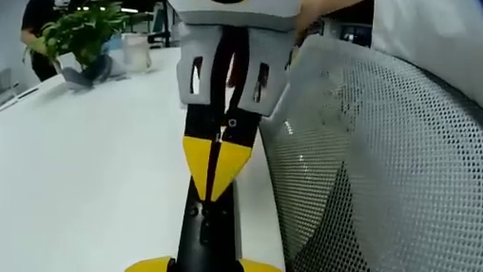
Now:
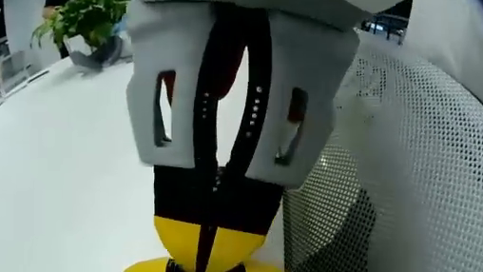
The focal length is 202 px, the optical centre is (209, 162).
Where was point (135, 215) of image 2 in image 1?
[137, 208]
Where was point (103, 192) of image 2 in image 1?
[104, 190]
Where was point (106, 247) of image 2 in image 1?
[110, 238]
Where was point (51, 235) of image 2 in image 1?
[53, 231]
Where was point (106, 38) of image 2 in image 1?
[97, 56]
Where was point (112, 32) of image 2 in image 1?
[102, 51]
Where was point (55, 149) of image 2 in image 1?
[53, 156]
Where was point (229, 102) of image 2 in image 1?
hidden
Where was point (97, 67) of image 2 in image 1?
[88, 84]
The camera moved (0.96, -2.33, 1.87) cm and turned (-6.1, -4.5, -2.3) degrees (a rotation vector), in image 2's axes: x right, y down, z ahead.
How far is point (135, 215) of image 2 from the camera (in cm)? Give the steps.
Same point in image 1: (137, 208)
Lens distortion: too large to triangulate
Estimated depth ≈ 15.1 cm
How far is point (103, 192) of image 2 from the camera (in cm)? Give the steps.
Same point in image 1: (104, 190)
Lens distortion: too large to triangulate
Estimated depth ≈ 16.7 cm
